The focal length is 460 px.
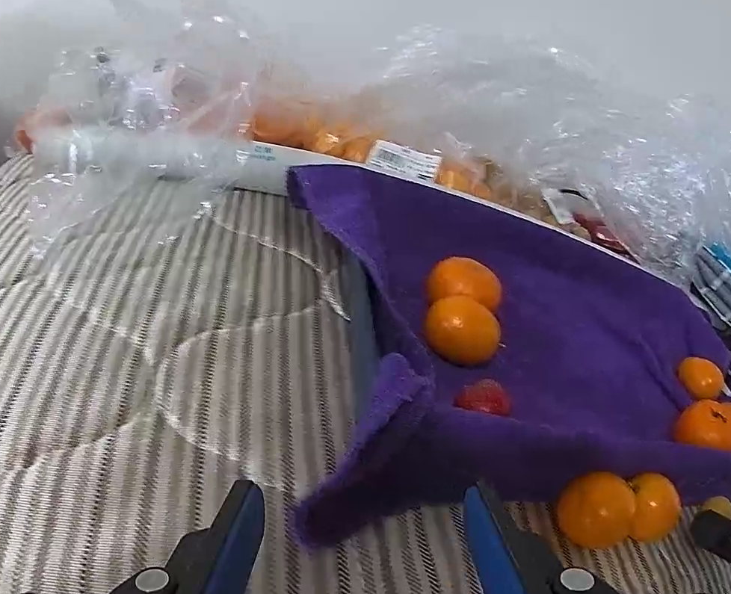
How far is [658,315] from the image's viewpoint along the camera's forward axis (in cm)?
35.2

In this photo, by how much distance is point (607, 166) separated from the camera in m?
0.425

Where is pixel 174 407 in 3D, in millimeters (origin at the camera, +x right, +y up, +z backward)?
(-71, -39, -157)

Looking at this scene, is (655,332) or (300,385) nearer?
(300,385)

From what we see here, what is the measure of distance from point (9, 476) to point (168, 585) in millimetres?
96

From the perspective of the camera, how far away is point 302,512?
12.1cm

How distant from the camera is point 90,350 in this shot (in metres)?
0.165

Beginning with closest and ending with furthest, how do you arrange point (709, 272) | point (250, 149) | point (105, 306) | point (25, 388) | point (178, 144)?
point (25, 388) → point (105, 306) → point (178, 144) → point (250, 149) → point (709, 272)

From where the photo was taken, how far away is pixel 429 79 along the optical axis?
403mm

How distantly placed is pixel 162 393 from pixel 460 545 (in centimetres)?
12.5

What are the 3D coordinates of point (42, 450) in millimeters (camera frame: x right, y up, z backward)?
(-112, -48, -123)

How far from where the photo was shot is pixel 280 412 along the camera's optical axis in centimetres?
17.1

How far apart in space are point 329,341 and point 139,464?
4.13 inches

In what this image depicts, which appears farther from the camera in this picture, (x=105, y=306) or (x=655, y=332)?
(x=655, y=332)

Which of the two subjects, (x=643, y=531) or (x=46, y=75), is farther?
(x=46, y=75)

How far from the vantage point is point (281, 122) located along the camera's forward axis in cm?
37.6

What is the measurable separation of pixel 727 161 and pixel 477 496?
1.498 ft

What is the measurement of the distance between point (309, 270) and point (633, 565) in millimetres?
223

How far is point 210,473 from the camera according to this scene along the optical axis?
0.140 metres

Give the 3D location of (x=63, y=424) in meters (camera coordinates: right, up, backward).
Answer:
(-0.108, -0.041, -0.134)

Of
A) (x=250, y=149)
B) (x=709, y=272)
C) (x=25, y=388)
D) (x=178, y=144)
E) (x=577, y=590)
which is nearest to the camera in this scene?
(x=577, y=590)

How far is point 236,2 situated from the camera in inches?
14.11

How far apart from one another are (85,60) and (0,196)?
0.105 meters
